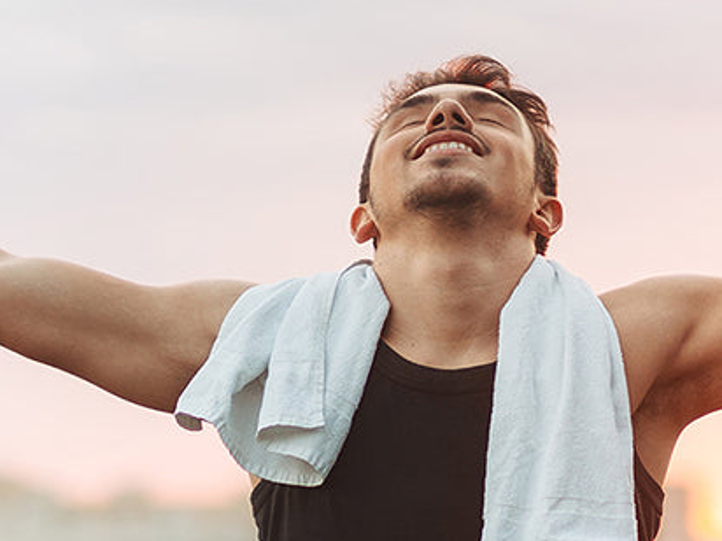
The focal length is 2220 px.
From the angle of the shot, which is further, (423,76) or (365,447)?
(423,76)

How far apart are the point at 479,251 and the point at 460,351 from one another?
0.55 feet

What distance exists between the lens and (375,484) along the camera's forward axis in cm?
320

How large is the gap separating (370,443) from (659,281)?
561 millimetres

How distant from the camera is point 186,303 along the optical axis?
3440 millimetres

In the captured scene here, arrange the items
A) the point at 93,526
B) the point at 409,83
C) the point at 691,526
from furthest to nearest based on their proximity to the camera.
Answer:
the point at 93,526 → the point at 691,526 → the point at 409,83

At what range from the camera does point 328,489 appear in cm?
321

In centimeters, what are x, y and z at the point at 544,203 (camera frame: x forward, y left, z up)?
(368, -30, 11)

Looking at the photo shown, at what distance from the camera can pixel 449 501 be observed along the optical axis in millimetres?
3181

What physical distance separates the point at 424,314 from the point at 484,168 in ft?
0.80

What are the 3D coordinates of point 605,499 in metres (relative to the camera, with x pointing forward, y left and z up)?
(3.13, -0.35, -0.32)

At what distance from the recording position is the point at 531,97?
3.78 m

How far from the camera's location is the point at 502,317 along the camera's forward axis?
3284 mm

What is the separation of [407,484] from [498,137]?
1.95ft

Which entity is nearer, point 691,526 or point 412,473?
point 412,473

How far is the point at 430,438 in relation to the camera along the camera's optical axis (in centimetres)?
322

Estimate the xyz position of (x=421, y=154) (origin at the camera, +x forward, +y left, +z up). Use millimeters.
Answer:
(3411, -93, 178)

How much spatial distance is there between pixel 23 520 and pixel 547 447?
76783mm

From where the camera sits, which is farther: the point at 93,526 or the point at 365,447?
the point at 93,526

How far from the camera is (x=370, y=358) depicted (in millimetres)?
3271

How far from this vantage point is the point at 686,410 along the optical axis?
11.2ft

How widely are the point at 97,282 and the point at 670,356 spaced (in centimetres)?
88

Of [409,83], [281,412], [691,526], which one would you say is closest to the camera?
[281,412]
